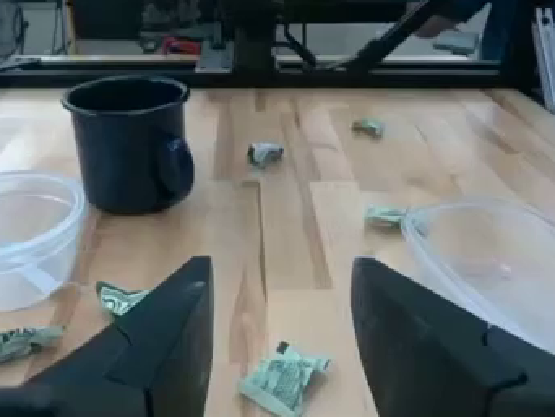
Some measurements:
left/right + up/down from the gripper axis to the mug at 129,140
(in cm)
left by 9.0 centimetres and down by 4.3 centimetres

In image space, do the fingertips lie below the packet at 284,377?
no

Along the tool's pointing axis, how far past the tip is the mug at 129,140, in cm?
27.8 centimetres

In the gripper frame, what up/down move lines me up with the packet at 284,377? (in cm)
down by 12.1 centimetres

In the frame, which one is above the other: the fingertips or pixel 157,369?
the fingertips

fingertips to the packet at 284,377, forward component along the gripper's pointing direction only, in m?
0.116 metres

